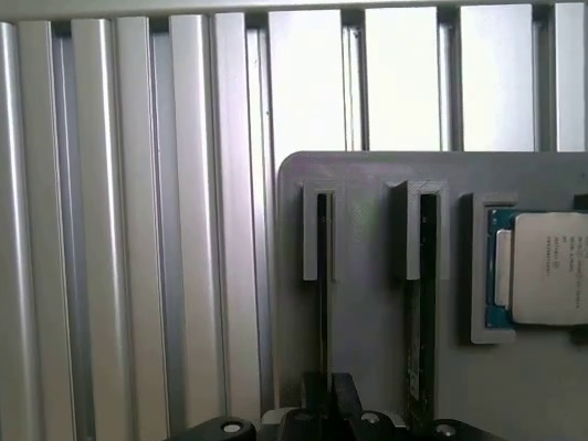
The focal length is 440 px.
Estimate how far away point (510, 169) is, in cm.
17.5
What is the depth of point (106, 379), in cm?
18.3
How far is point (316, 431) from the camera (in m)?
0.10
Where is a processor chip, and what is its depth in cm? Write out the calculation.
Location: (562, 249)
Opposite edges: (560, 324), (563, 213)
Size in pixels = √((563 − 560)² + (324 − 213)²) = 111 px
Real size ≈ 4.2 cm
Depth = focal length × real size / size in pixels = 440 × 4.2 / 111 = 16.6 cm
